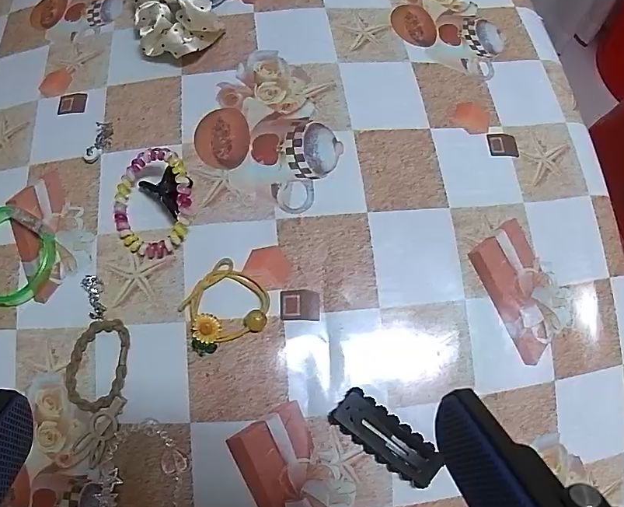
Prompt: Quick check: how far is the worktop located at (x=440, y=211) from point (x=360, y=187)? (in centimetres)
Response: ~6.0 centimeters.

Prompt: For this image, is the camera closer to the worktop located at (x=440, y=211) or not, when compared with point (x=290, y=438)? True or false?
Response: False.

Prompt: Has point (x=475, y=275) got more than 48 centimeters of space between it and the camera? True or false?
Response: False.

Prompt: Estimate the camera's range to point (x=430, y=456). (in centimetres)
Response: ~28.4 centimeters.

